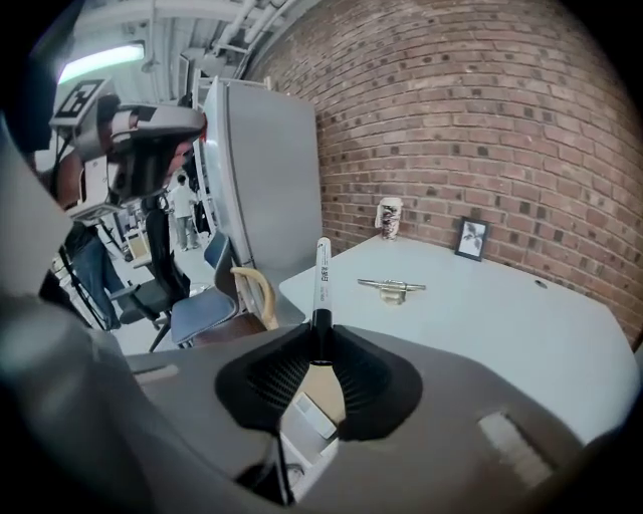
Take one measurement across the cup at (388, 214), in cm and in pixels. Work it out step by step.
True span ≈ 16.9 cm
Edges: (384, 238), (391, 197)
Apparent span = √((391 - 384)² + (238 - 197)²) = 42 px
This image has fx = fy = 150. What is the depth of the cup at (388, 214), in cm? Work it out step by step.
Distance from the camera = focal length · true span / apparent span = 150 · 16.9 / 42 = 60.4 cm
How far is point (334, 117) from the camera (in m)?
0.68
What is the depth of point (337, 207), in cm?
89.9
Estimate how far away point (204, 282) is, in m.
1.71
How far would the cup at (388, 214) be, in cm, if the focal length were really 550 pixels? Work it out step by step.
Distance from the camera = focal length · true span / apparent span = 550 · 16.9 / 42 = 221.3 cm
